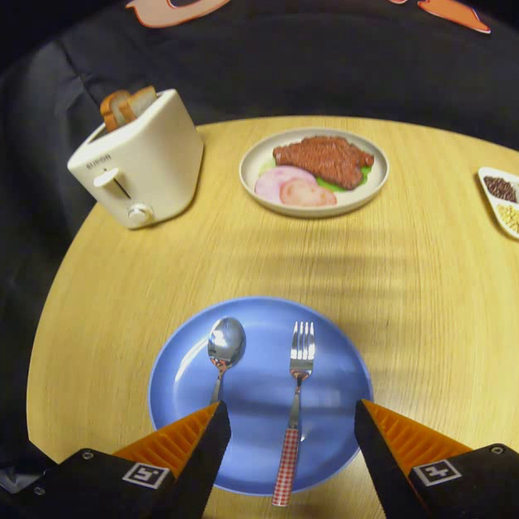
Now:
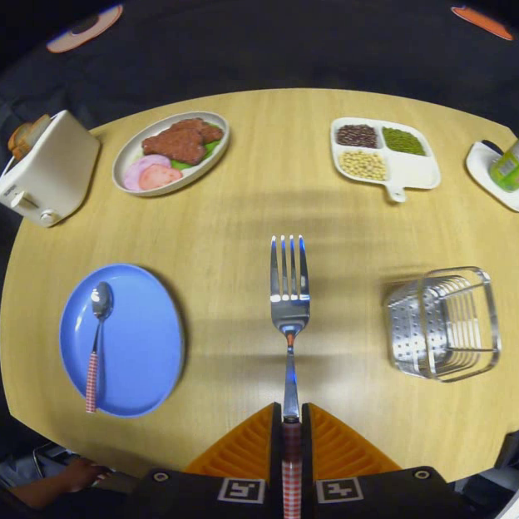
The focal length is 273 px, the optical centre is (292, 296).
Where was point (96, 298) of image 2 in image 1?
[219, 340]
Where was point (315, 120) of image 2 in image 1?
[454, 164]
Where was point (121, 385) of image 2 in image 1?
[247, 454]
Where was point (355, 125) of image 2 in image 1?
[495, 177]
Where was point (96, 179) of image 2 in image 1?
[203, 182]
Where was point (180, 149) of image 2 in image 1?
[330, 167]
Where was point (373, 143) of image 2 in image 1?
[515, 199]
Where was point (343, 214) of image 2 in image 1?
[508, 268]
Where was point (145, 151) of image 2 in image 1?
[279, 161]
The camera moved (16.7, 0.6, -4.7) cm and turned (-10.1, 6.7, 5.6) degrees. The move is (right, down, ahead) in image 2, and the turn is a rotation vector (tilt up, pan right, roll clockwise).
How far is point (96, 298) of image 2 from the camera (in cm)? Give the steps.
Match in image 1: (219, 340)
Lens distortion: too large to triangulate
Estimated depth ~ 29.6 cm
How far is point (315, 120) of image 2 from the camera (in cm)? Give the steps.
Match in image 1: (454, 164)
Lens distortion: too large to triangulate
Estimated depth ~ 36.2 cm
